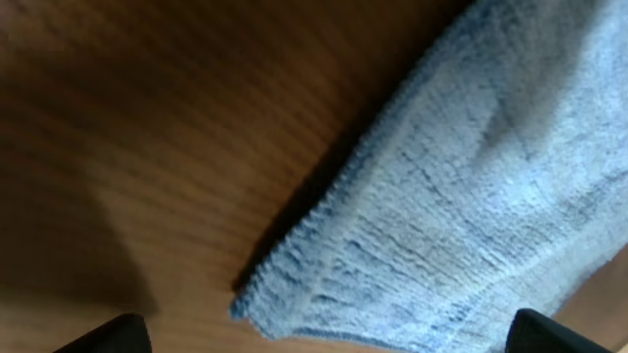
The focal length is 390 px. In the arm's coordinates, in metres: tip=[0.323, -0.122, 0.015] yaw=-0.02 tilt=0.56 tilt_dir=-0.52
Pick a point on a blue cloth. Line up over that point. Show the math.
Blue cloth: at (528, 154)
Going straight down, the gripper lands at: (279, 266)
Error right in the picture ≈ 0.098 m
Error up in the picture ≈ 0.007 m
Picture right, in the arm's axes = (cos(yaw), sin(yaw)) = (cos(-0.02), sin(-0.02)) = (1.000, -0.020)
Picture up, in the arm's axes = (-sin(yaw), cos(yaw)) = (0.020, 1.000)
Move = error right × picture right + error up × picture up = 0.098 × (1.000, -0.020) + 0.007 × (0.020, 1.000) = (0.098, 0.005) m
New position = tip + move = (0.323, -0.122) + (0.098, 0.005) = (0.421, -0.117) m
Distance to move = √(0.098² + 0.005²) = 0.098 m
Lined up already (within 0.02 m)? 0.098 ≥ 0.02, so no
